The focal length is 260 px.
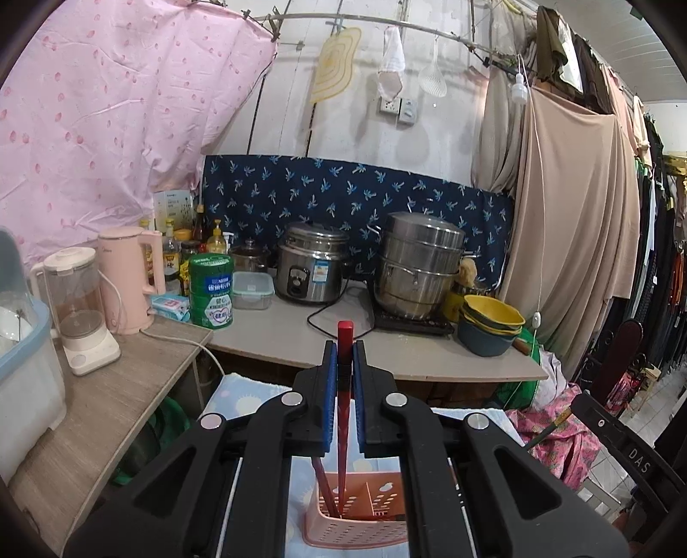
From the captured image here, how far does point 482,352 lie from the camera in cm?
74.9

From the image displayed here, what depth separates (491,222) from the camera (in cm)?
102.5

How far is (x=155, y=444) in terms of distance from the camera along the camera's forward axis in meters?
0.459

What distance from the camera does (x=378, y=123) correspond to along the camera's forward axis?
1062 mm

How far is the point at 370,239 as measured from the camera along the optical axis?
112.5cm

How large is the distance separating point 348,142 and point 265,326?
2.864ft

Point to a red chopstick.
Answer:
(343, 412)

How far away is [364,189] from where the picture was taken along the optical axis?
104.2 cm

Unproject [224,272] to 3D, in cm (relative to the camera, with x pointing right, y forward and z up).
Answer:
(-30.5, 62.4, 1.5)

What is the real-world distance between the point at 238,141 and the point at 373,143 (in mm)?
640

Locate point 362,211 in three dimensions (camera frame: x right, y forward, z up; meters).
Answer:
(0.074, 1.076, 0.279)

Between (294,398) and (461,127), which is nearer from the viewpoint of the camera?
(294,398)

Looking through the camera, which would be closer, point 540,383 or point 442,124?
point 540,383

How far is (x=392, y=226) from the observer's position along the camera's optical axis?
81.1cm

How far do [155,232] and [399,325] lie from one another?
2.413 ft

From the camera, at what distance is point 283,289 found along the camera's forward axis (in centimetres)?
88.1

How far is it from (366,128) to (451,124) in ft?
1.401

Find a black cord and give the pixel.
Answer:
(309, 319)

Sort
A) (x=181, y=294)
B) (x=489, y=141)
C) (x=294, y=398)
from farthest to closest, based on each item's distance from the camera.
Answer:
(x=489, y=141) → (x=181, y=294) → (x=294, y=398)
